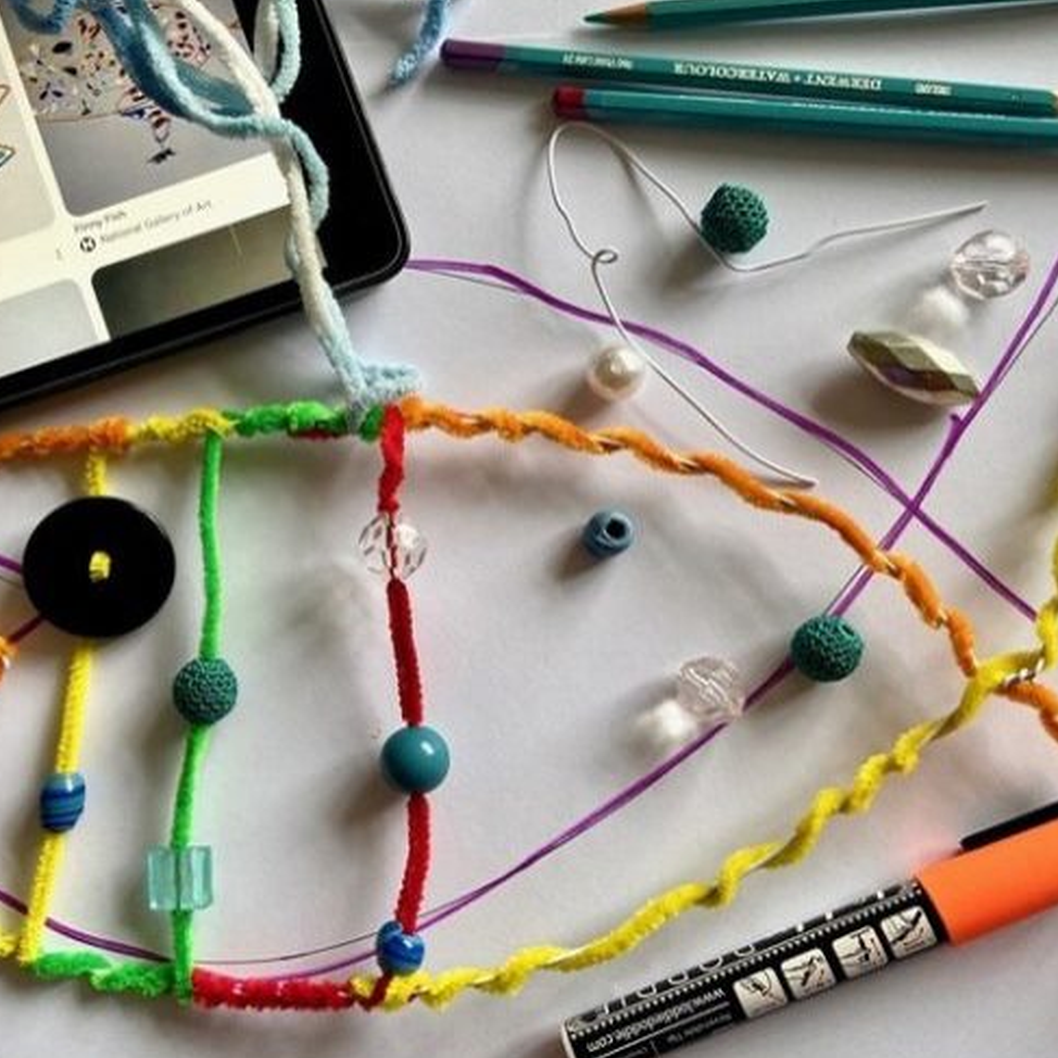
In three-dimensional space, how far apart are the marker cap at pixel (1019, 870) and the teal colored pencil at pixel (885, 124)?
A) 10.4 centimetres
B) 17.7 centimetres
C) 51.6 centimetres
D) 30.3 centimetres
B
